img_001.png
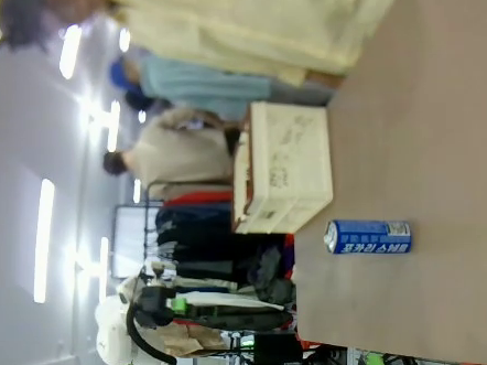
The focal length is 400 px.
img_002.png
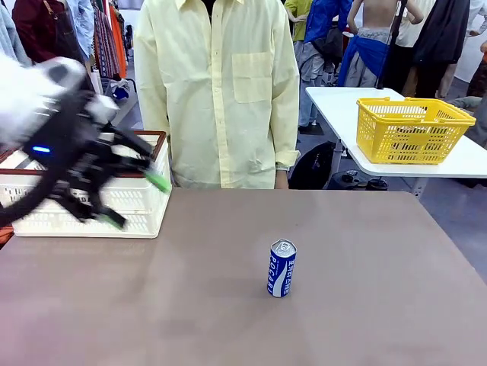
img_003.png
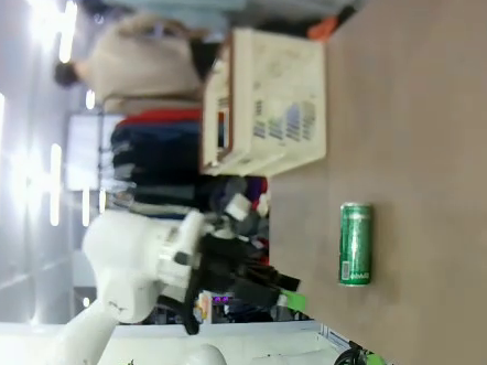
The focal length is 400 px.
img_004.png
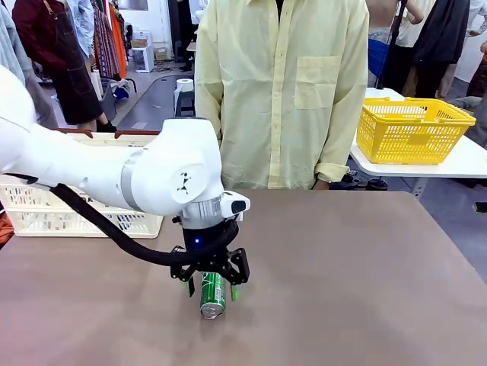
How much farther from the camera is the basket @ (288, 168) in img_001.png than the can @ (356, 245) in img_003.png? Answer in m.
0.308 m
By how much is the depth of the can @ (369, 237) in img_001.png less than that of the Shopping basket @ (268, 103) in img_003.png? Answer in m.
0.154 m
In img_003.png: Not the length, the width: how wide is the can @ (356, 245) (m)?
0.051 m
